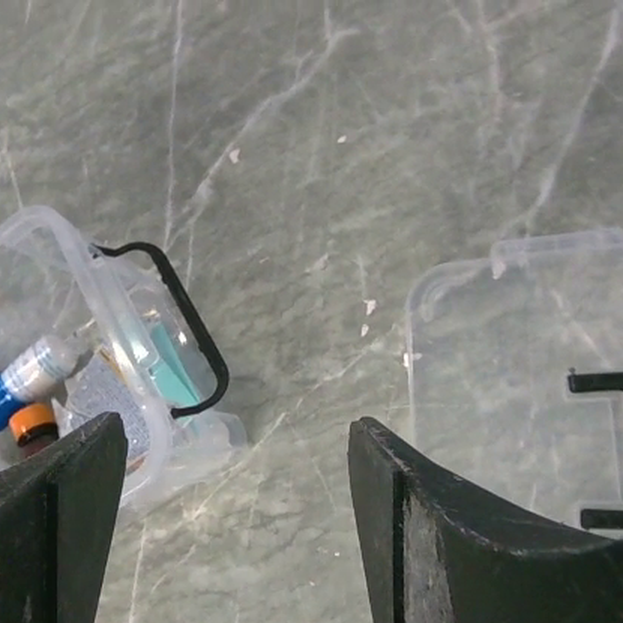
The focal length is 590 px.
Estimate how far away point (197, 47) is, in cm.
43.8
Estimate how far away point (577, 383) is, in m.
0.322
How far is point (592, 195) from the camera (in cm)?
33.5
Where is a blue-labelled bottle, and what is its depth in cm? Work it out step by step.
Pixel: (48, 361)
Opposite edges: (11, 365), (38, 399)
Size in pixels = √((38 - 11)² + (399 - 365)²) = 43 px
Physical size ≈ 3.0 cm
Depth = focal length × physical size / size in pixels = 590 × 3.0 / 43 = 41.2 cm
